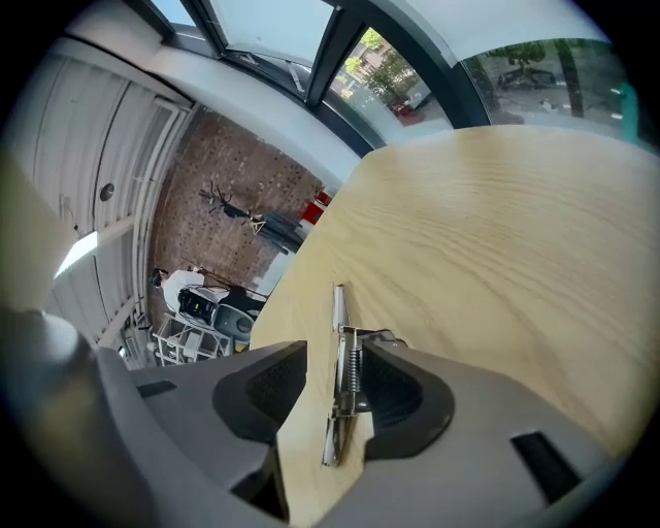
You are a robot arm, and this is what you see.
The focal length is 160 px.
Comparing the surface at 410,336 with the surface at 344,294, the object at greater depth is the surface at 344,294.
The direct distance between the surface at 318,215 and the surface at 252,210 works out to 127 cm.
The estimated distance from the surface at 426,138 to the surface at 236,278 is 326 cm.
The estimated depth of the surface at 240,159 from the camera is 183 cm.
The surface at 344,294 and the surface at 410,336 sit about 9 cm from each other.
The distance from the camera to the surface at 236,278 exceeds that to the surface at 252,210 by 51 cm.
